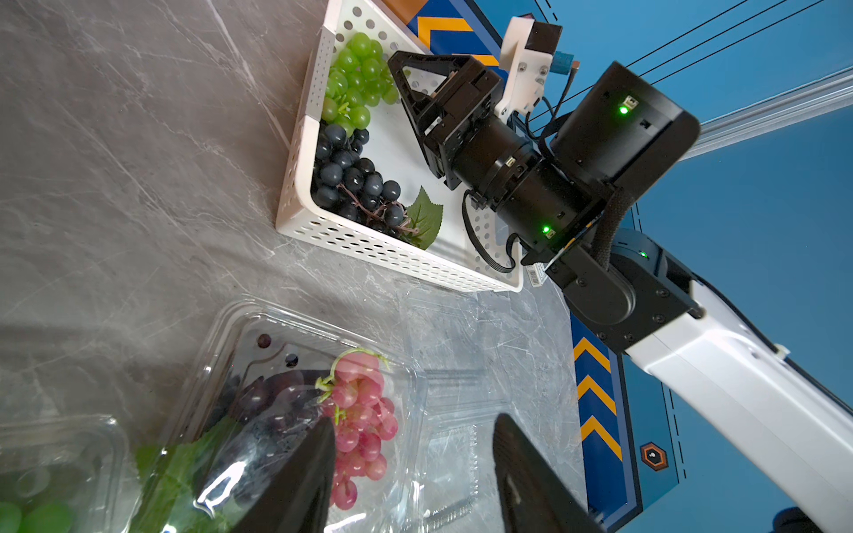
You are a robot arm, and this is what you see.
| sideways move to the white basket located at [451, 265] | 3.3 cm right |
| the container located at [66, 472] left or right of hand | Left |
| the green leaf located at [424, 212] distance (gripper tips) | 25.1 cm |
